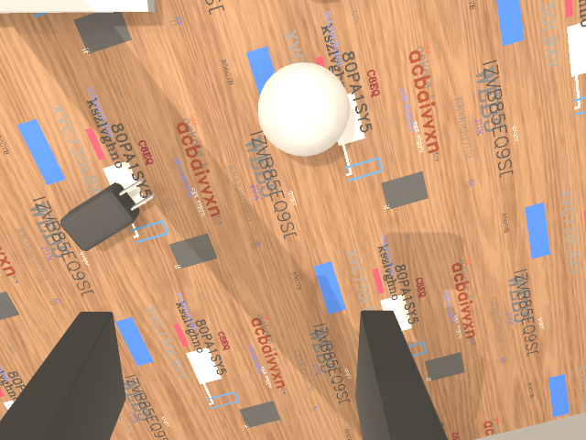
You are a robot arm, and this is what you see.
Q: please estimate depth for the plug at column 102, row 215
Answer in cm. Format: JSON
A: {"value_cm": 35.1}
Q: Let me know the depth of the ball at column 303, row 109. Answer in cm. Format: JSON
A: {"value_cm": 29.7}
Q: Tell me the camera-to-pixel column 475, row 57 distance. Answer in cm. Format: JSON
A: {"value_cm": 34.3}
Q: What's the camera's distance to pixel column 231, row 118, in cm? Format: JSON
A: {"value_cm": 35.3}
